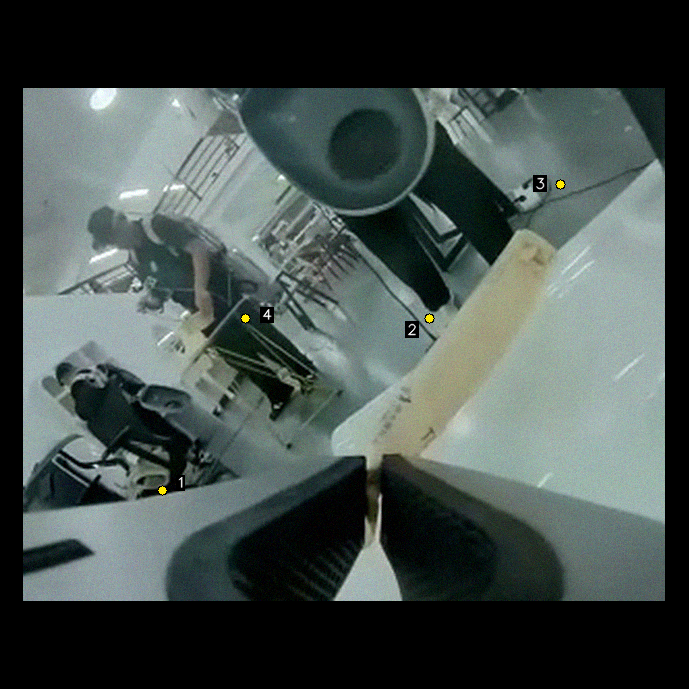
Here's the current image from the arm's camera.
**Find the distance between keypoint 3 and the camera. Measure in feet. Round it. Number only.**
4

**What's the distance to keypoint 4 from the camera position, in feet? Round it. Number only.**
5

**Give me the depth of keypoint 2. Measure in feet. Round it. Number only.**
5

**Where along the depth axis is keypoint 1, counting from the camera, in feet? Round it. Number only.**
5

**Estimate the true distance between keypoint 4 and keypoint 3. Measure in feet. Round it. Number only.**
6

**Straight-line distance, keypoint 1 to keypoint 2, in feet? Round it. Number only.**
6

